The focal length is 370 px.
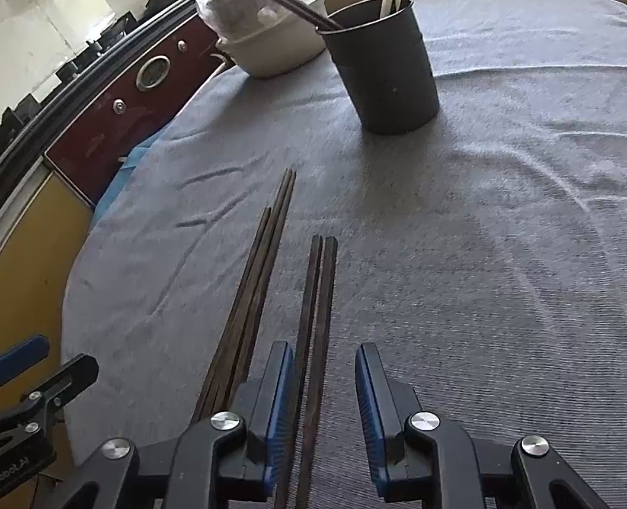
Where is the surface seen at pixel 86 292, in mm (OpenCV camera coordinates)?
(-266, 44, 367)

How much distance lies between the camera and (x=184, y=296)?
28.3 centimetres

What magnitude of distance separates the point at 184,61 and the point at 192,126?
1.018 ft

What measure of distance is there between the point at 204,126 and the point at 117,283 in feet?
0.865

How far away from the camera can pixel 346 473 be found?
6.08 inches

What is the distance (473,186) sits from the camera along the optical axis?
22.6cm

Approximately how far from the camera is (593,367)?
0.425ft

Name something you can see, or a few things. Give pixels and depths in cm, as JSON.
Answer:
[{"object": "white bowl", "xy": [272, 41], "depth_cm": 43.6}, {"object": "black utensil holder", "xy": [385, 76], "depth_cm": 25.1}]

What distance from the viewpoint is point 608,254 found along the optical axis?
0.155 meters

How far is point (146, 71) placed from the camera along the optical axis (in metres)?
0.604

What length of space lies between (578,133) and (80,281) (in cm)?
53.7

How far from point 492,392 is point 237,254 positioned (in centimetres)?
20.8

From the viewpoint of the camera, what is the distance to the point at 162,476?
2.42 inches

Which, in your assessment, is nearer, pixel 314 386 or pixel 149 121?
pixel 314 386

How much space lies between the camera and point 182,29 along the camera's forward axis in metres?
0.686

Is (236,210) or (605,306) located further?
(236,210)

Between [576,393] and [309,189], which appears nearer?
[576,393]

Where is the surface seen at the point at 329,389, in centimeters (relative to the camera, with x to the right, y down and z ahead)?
(0.8, 7.3, 18.7)
